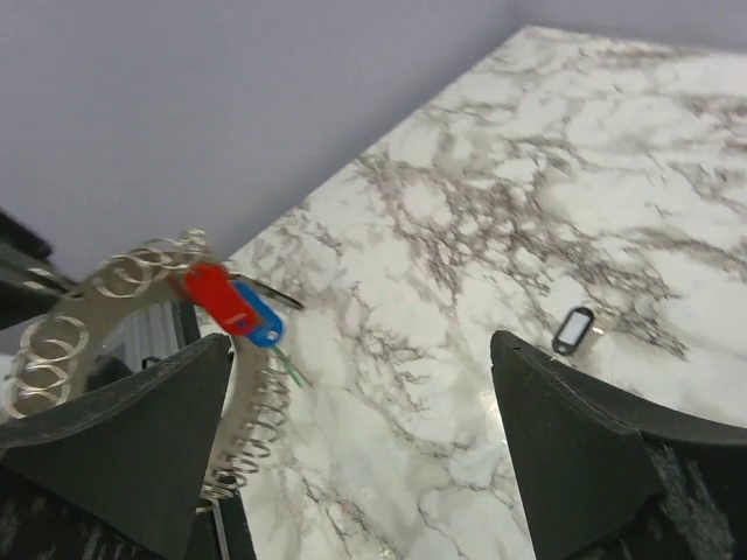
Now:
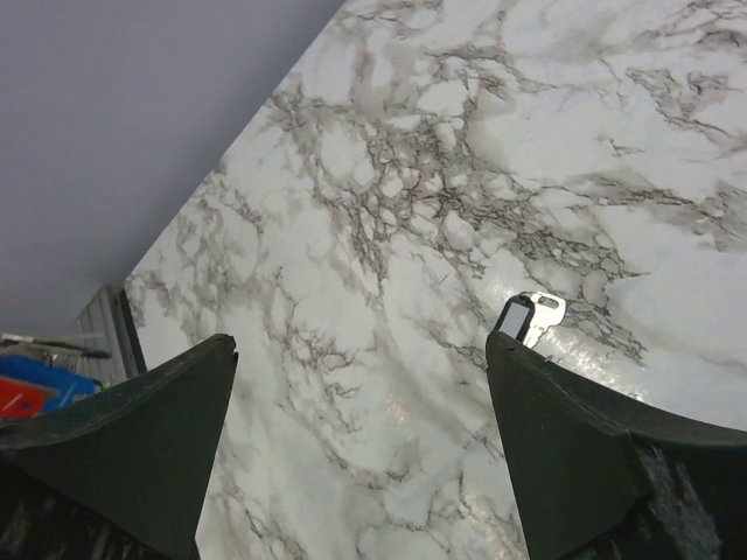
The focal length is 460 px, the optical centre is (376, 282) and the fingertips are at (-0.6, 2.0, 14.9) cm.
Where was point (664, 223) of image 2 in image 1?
[700, 263]
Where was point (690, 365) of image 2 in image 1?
[725, 361]
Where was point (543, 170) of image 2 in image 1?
[600, 223]
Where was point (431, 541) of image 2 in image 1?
[494, 499]
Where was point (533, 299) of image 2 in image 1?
[593, 311]
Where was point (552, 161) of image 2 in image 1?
[608, 217]
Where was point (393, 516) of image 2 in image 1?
[458, 479]
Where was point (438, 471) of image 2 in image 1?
[503, 442]
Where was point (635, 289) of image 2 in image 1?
[678, 307]
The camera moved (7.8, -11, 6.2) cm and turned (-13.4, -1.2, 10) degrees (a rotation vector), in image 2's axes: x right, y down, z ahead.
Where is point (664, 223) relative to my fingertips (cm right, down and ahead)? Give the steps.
In image 1: (700, 263)
Lens distortion: small
Corrected for the turn = (700, 263) rotated by (13.4, 1.2, -10) degrees = (714, 89)
Shift in y = 89 - 223 = -134 px
Pixels from centre = 89 - 282 = -193 px
Depth = (focal length * move down - pixels from centre * move ahead) / shift = (460 * (-11) - (-193) * 6.2) / (-134) = (-5060 - (-1196.6)) / (-134) = -3863.4 / (-134) = 28.8 cm
Right of the camera: about 18.3 cm
Down from the camera: about -3.8 cm
Offset = (right, down, depth) - fingertips = (18.3, -3.8, 28.8) - (-0.6, 2.0, 14.9) = (18.9, -5.8, 13.9) cm
Between the fingers? no
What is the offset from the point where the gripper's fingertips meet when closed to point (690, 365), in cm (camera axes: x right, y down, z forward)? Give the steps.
In image 1: (725, 361)
Lens distortion: small
Corrected for the turn = (725, 361) rotated by (13.4, 1.2, -10) degrees = (741, 190)
Shift in y = 190 - 365 = -175 px
Pixels from centre = 190 - 282 = -92 px
Depth = (focal length * move down - pixels from centre * move ahead) / shift = (460 * (-11) - (-92) * 6.2) / (-175) = (-5060 - (-570.4)) / (-175) = -4489.6 / (-175) = 25.7 cm
Right of the camera: about 17.8 cm
Down from the camera: about 4.7 cm
Offset = (right, down, depth) - fingertips = (17.8, 4.7, 25.7) - (-0.6, 2.0, 14.9) = (18.4, 2.7, 10.8) cm
Between the fingers? no
